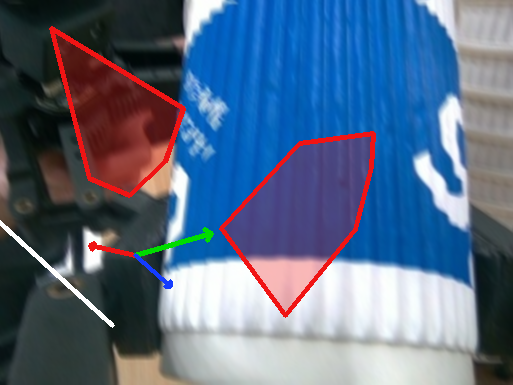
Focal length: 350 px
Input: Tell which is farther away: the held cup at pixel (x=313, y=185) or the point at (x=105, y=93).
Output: point at (x=105, y=93)
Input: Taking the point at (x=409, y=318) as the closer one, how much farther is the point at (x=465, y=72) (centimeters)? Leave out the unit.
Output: 6.4
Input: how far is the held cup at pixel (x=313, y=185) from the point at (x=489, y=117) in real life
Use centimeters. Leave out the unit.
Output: 9.5
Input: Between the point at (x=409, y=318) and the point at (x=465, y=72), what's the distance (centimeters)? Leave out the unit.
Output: 10.0
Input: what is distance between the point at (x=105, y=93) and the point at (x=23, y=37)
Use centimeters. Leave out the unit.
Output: 3.9
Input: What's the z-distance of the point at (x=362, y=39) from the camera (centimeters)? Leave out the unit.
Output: 5.9
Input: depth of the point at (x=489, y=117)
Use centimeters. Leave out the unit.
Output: 11.4
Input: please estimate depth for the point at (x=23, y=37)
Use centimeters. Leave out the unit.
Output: 14.2
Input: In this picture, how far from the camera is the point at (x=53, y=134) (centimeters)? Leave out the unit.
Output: 16.7
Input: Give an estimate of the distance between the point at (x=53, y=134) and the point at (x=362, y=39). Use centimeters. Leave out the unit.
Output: 15.7
